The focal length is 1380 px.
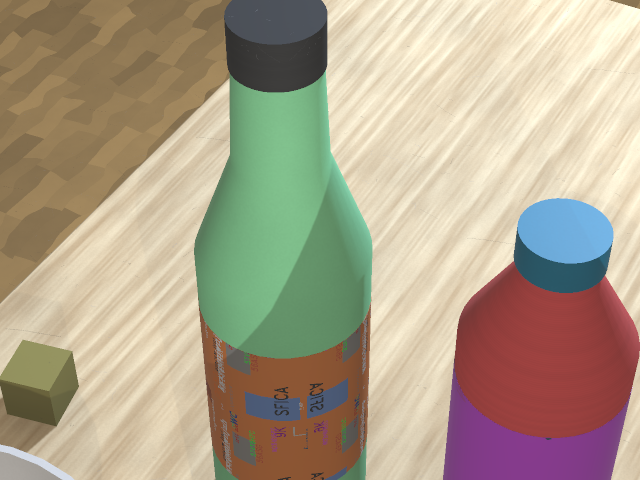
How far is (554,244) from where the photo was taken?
428 mm

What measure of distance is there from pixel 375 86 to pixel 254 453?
308 mm

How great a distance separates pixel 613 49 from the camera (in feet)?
2.55

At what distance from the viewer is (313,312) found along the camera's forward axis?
0.45 m

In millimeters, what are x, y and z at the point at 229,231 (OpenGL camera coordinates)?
(-29, 3, -437)

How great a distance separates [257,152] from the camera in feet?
1.37

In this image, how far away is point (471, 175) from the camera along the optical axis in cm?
69.9

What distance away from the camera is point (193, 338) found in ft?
2.03

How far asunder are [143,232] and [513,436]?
26.7 cm

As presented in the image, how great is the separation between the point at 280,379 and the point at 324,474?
59mm

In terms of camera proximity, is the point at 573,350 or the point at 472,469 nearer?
the point at 573,350

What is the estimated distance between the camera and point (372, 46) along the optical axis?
78.0 cm

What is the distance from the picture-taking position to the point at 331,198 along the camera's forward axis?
435 mm

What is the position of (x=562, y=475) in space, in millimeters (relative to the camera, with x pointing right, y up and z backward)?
(83, -80, -471)

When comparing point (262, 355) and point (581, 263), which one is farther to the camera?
point (262, 355)

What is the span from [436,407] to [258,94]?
230 millimetres

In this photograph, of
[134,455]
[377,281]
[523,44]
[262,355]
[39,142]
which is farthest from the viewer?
[39,142]
